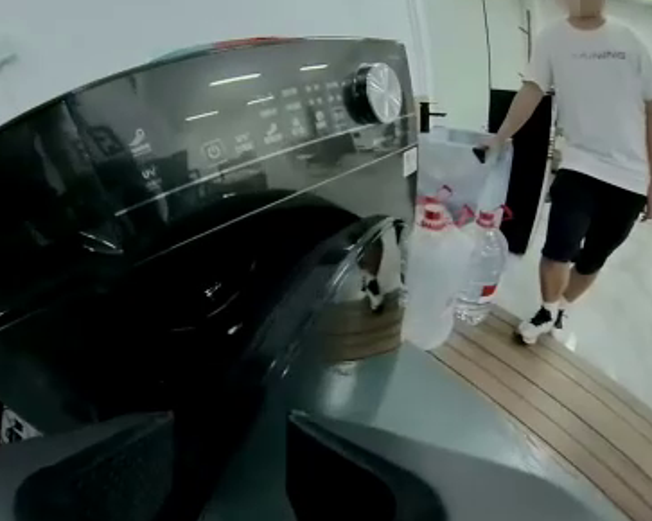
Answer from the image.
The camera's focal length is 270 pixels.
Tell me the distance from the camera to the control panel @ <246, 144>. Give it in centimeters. 20.0 cm
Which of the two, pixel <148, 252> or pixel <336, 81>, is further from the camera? pixel <336, 81>
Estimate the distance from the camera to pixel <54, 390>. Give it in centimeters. 14.9 cm
